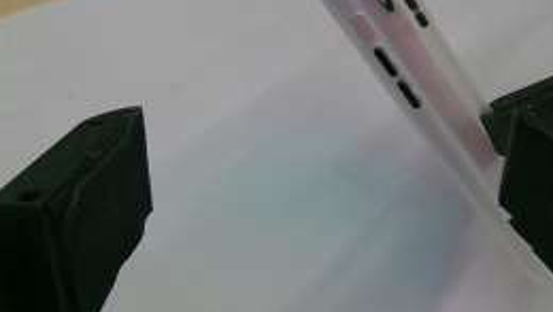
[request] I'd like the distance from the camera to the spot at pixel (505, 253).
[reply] It's roughly 9.9 inches from the lens.
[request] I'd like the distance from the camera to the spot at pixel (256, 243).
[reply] It's roughly 9.6 inches from the lens.
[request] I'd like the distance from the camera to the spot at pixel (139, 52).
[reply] It's roughly 13.1 inches from the lens.
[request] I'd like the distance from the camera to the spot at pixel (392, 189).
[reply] It's roughly 10.7 inches from the lens.
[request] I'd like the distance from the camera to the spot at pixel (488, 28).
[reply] It's roughly 15.5 inches from the lens.
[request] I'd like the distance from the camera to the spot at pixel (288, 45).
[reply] It's roughly 13.9 inches from the lens.
